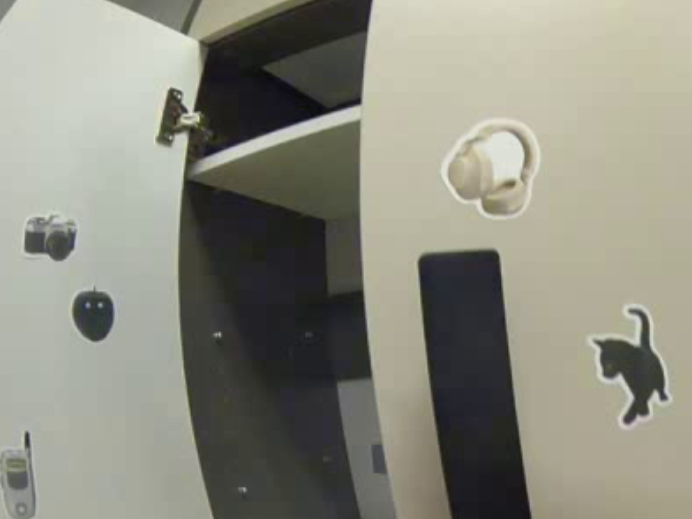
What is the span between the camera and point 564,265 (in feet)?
0.90

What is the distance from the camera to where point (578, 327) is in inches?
10.45

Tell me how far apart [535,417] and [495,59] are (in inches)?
9.15

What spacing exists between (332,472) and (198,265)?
326 mm

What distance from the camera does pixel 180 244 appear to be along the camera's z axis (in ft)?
1.69

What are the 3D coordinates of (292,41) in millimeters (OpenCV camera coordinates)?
(-82, -256, 555)

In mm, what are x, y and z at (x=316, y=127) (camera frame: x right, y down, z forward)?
(-33, -123, 464)

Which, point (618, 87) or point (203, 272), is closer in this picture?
point (618, 87)

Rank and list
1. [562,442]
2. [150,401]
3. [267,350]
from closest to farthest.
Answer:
[562,442], [150,401], [267,350]

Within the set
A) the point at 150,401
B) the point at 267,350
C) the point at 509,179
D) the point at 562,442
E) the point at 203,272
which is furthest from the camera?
the point at 267,350

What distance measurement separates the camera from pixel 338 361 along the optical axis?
0.71 meters

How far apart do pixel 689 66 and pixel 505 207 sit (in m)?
0.16

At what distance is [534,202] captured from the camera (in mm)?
285

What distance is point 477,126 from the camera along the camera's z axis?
30.1 centimetres

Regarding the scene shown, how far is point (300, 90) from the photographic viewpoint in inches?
27.09

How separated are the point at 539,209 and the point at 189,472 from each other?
1.174 feet

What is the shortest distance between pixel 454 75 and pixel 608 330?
18.8 centimetres

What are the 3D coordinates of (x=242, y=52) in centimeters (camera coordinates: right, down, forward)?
(-13.3, -24.6, 55.8)

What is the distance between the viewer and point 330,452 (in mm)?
658

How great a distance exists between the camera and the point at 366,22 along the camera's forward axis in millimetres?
525

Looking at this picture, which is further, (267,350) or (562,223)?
(267,350)

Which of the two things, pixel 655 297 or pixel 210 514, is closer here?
pixel 655 297

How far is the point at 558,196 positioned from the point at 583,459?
15.9cm
